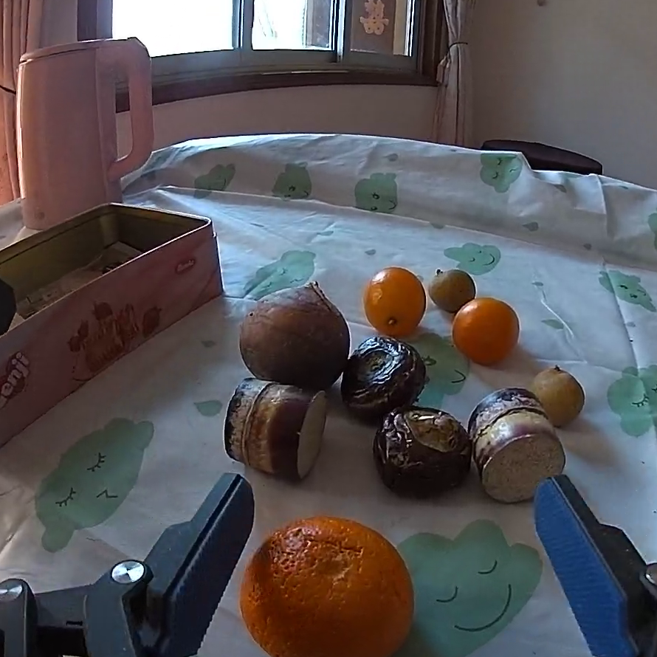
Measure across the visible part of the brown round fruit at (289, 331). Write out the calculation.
Physical size ≈ 4.6 cm
Edge pixels: (243, 321), (349, 344)
Apparent size = √((349 − 243)² + (344 − 321)²) = 108 px
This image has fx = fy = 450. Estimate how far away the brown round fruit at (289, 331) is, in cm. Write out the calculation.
Depth = focal length × physical size ÷ apparent size = 450 × 4.6 ÷ 108 = 19.2 cm
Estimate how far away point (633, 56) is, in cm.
168.5
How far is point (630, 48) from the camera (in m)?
1.67
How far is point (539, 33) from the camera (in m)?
1.88
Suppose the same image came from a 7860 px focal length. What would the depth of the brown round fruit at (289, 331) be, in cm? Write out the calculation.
Depth = focal length × physical size ÷ apparent size = 7860 × 4.6 ÷ 108 = 334.8 cm
